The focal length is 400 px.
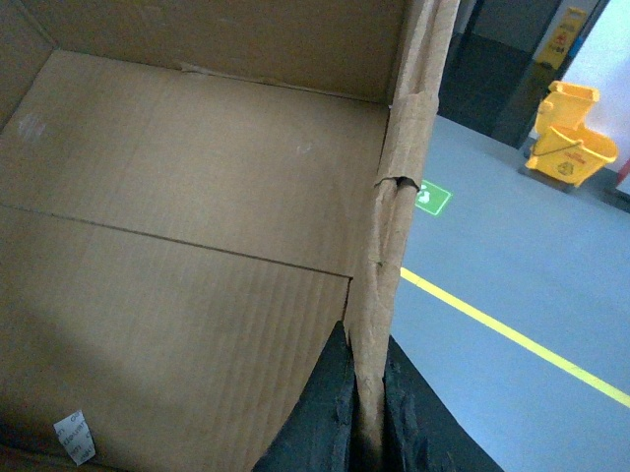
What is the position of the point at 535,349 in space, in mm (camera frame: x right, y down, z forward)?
(837, 412, 1534)

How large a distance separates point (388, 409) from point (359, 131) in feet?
0.87

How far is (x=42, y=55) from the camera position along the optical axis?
1.082 feet

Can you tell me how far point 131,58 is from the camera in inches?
13.19

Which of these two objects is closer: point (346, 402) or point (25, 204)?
point (346, 402)

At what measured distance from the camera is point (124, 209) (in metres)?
0.29

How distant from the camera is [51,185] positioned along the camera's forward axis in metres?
0.30

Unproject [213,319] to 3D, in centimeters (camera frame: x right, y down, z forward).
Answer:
(-7.1, 5.0, 26.2)

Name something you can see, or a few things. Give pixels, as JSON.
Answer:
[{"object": "green floor sign", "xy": [430, 197]}, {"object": "yellow mop bucket", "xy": [571, 148]}]

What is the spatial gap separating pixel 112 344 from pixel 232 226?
0.361 ft

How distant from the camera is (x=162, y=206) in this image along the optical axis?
11.46 inches

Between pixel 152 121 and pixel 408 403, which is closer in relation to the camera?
pixel 408 403

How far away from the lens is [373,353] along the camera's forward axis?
0.08 metres

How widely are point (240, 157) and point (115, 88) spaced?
0.13 metres

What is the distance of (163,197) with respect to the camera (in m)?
0.29

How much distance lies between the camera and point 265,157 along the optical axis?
30.7 cm
